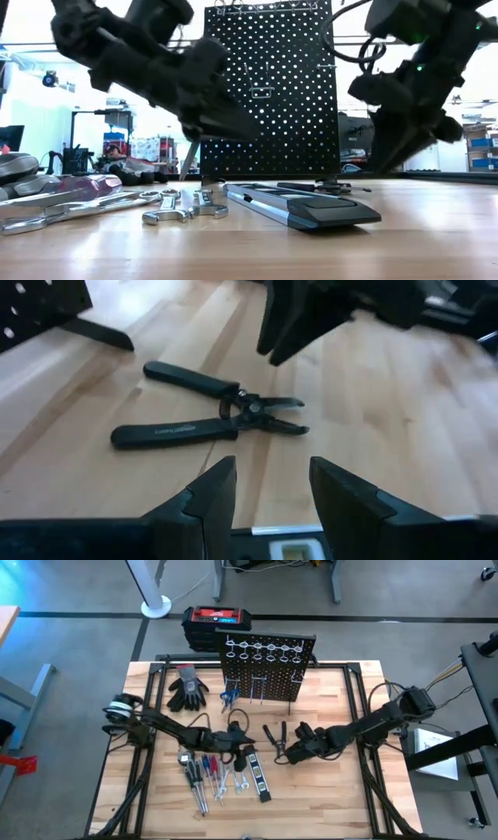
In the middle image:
The distance from the fingertips to the pliers near (206,429) is 0.102 metres.
